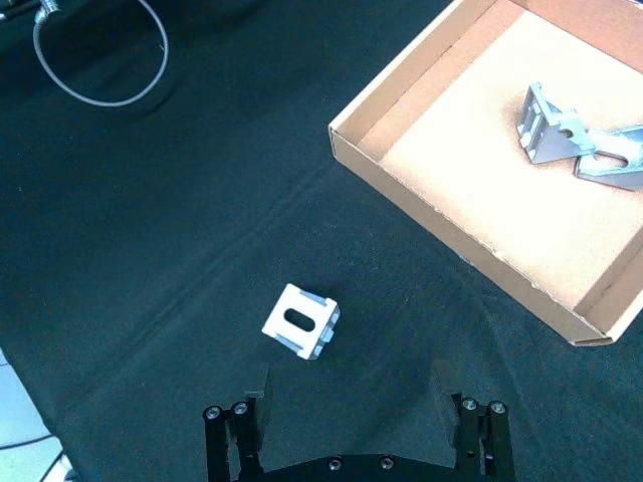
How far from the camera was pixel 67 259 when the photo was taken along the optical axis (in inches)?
11.13

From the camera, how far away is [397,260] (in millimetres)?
262

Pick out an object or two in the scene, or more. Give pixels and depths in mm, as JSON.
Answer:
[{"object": "counter", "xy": [151, 252], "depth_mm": 279}, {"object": "angle iron", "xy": [301, 321], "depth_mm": 253}]

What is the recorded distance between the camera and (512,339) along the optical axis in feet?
0.793

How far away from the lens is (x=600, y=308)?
9.01 inches

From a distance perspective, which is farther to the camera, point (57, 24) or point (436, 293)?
point (57, 24)

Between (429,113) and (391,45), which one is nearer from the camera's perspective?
(429,113)

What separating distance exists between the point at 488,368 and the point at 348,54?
0.827 ft

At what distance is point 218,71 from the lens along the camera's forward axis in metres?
0.320

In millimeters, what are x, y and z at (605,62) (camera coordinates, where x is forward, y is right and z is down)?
(292, 212, -134)

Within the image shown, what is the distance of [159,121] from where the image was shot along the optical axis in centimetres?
31.1

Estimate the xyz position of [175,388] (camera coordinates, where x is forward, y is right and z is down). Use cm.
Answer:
(25.1, -9.2, 9.3)

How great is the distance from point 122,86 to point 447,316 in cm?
30.9

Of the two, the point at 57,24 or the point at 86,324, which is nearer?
the point at 86,324

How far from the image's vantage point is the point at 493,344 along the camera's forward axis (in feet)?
0.794

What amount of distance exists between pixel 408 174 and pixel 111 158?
0.226m

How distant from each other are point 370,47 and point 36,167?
280mm

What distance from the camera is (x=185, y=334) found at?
0.852ft
